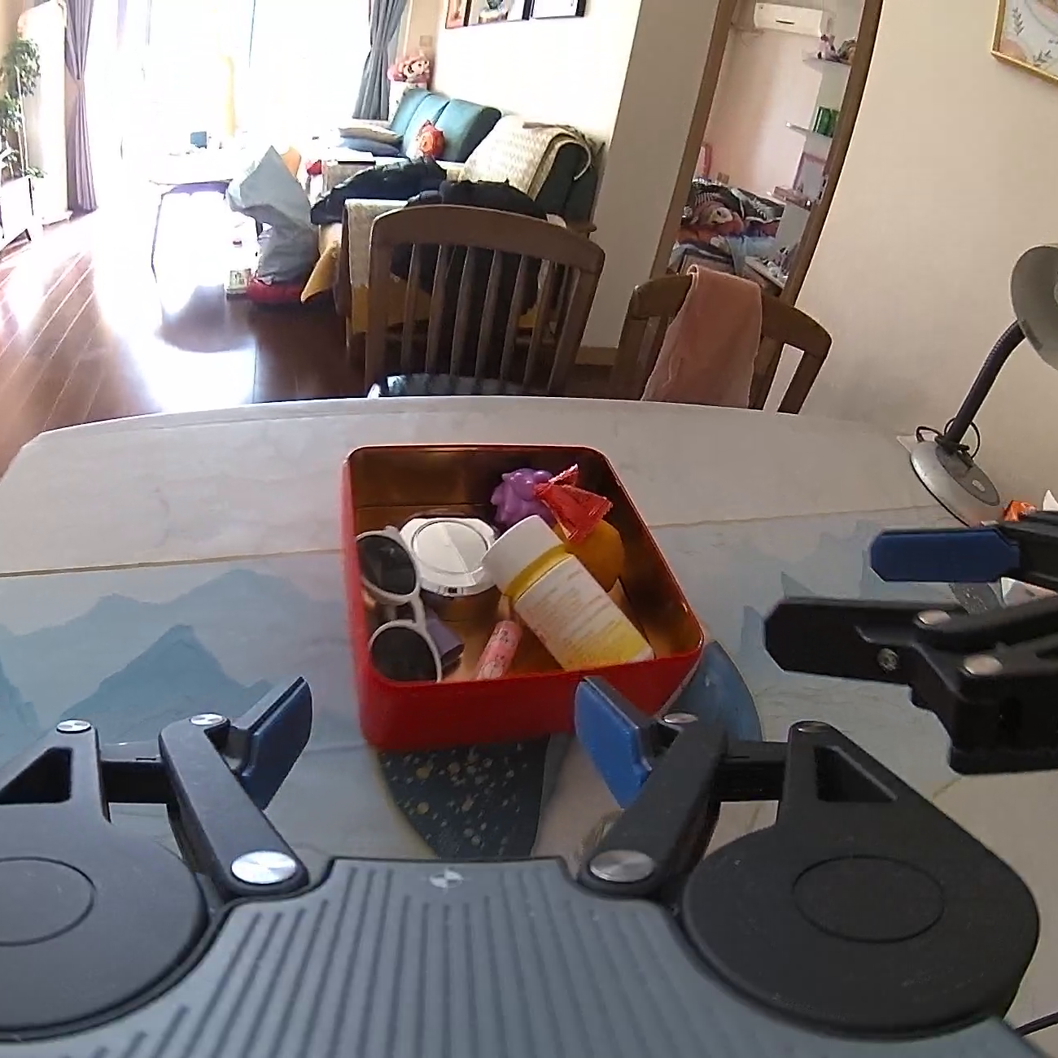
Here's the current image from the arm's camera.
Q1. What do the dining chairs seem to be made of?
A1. Brown wood

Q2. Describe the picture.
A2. A robot gripper faces an open red tin of small items, including sunglasses and a bottle, on a dining table with a sunlit living room behind.

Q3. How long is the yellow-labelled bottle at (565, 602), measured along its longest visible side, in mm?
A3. 92 millimetres

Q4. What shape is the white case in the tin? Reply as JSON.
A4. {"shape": "round"}

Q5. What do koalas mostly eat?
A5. Eucalyptus leaves

